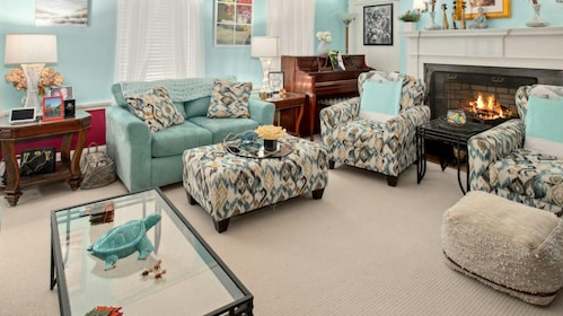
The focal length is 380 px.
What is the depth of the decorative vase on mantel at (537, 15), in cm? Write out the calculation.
Edge pixels: (536, 3), (536, 27)
Physical span ≈ 25.2 cm
Span in the image = 27 - 3 = 24 px
Distance = focal length * physical span / span in the image = 380 * 25.2 / 24 = 399.0 cm
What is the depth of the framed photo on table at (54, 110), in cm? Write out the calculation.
Edge pixels: (53, 96), (53, 121)
Physical span ≈ 22.5 cm
Span in the image = 121 - 96 = 25 px
Distance = focal length * physical span / span in the image = 380 * 22.5 / 25 = 342.0 cm
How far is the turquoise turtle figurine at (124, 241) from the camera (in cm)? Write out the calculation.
Edge pixels: (89, 246), (158, 223)
Physical span ≈ 33.8 cm
Span in the image = sqrt((158 - 89)^2 + (246 - 223)^2) = 73 px
Distance = focal length * physical span / span in the image = 380 * 33.8 / 73 = 175.9 cm
